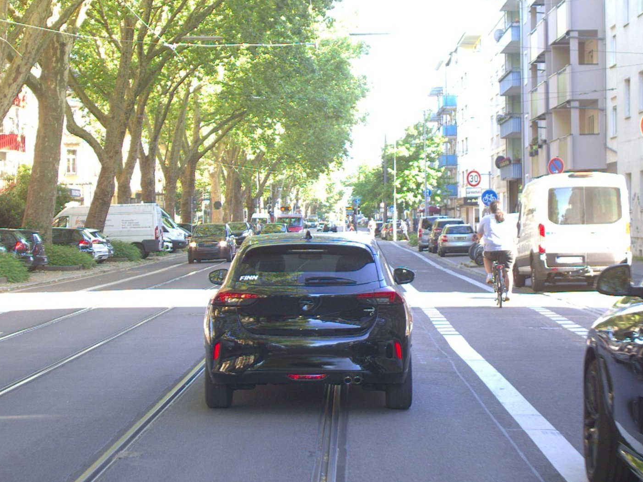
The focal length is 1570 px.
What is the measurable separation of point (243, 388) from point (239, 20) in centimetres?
5760

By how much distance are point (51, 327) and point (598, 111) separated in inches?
1926

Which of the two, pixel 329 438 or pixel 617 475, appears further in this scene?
pixel 329 438

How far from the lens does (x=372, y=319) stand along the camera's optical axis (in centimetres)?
1204

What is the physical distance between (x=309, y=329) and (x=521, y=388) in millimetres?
3582

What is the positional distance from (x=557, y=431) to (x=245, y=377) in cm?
239

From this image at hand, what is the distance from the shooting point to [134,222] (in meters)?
69.2

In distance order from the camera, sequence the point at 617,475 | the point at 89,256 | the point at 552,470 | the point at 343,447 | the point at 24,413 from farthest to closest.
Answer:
the point at 89,256 > the point at 24,413 > the point at 343,447 > the point at 552,470 > the point at 617,475

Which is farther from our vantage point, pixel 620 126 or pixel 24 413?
pixel 620 126

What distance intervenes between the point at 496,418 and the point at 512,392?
198 cm

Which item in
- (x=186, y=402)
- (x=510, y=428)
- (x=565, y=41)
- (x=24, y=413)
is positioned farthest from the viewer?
(x=565, y=41)

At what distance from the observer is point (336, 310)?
39.6 ft

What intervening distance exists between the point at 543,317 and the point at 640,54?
35.0 meters

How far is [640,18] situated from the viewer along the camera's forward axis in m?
58.1

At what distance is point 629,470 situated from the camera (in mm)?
8983

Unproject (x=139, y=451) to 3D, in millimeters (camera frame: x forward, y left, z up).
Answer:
(10922, 1270, -1462)

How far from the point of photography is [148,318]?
24798 millimetres

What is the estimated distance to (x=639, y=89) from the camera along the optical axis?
5819 centimetres

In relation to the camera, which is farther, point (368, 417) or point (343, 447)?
point (368, 417)

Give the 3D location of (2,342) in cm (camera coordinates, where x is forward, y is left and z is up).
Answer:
(2001, 409, -129)

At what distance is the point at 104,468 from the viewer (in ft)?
32.4

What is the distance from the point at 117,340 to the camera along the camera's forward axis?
20.2 meters

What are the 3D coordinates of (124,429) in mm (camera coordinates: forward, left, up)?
(11655, 1471, -1394)
